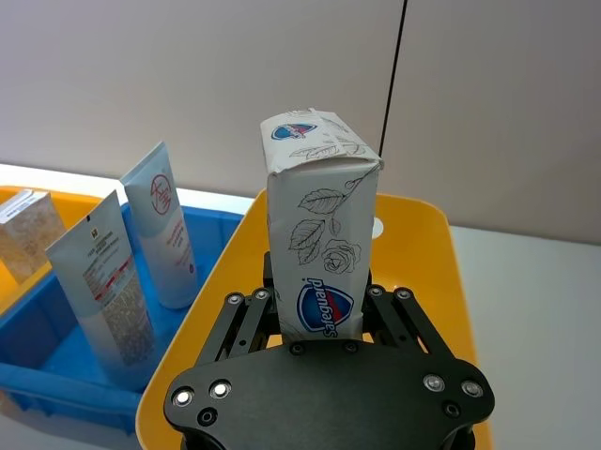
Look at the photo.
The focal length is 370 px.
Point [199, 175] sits 62.0 cm from the camera.
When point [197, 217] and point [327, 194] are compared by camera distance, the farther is point [197, 217].
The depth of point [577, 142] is 41.6 cm.
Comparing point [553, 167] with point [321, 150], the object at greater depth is point [553, 167].
